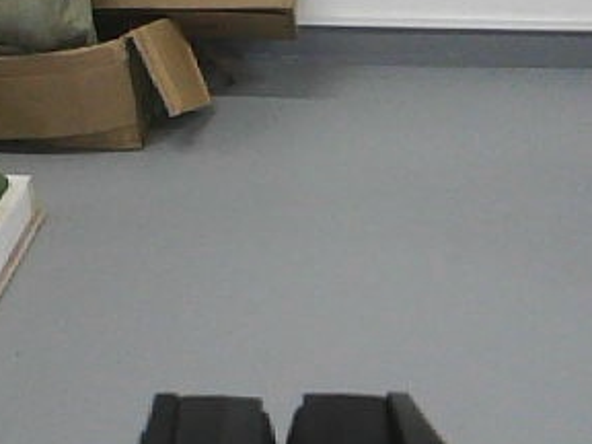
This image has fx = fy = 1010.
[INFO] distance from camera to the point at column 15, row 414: 1.50 meters.
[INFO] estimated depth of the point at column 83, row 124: 2.20 meters.
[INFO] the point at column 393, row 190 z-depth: 2.11 meters.
